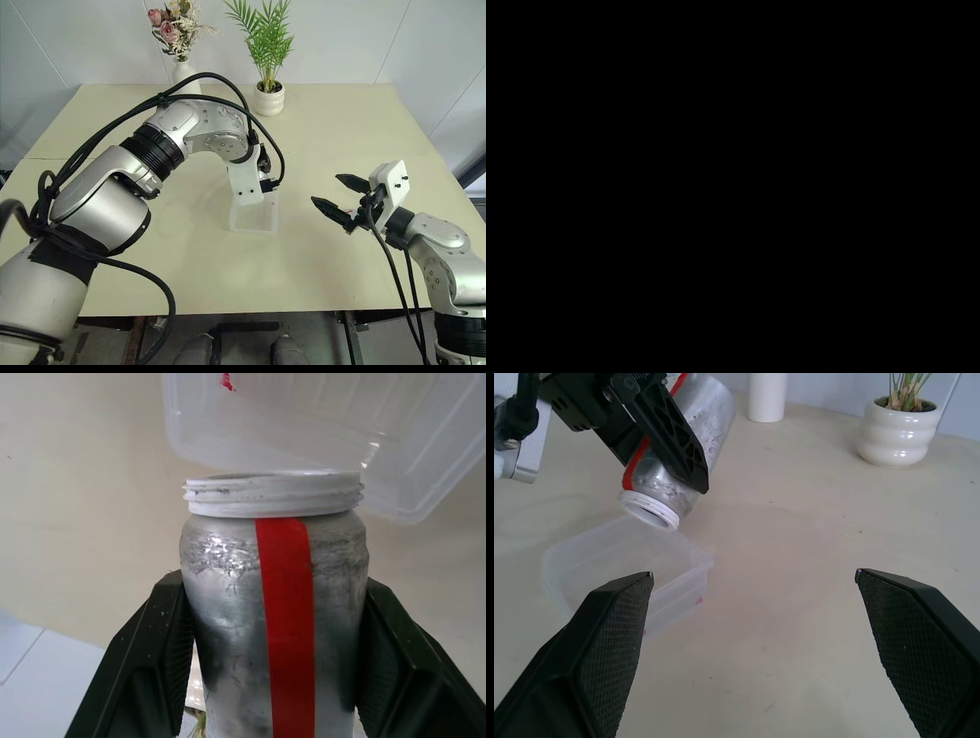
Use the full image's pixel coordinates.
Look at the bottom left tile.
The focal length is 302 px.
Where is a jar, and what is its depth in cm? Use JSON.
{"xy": [273, 625], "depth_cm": 6.2}
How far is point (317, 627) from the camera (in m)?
0.063
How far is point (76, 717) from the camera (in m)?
0.056
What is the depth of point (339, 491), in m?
0.062
